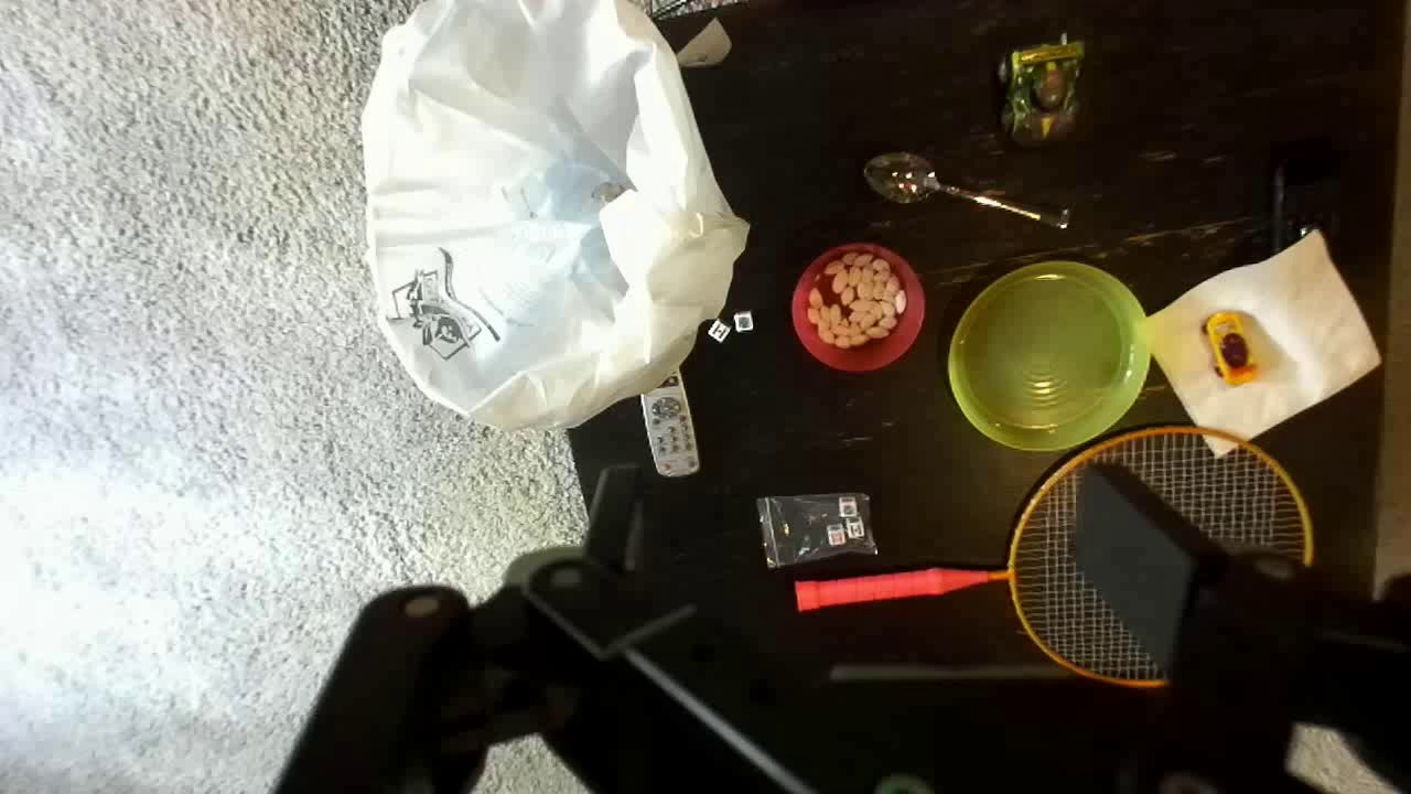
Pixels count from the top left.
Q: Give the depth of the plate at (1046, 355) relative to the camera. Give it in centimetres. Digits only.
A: 78.6
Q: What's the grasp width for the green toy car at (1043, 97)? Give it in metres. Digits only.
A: 0.062
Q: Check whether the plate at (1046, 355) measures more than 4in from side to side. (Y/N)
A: Y
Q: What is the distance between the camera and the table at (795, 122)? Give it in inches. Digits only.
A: 29.5
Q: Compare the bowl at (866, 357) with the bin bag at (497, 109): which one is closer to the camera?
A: bin bag
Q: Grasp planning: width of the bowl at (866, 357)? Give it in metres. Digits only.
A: 0.127
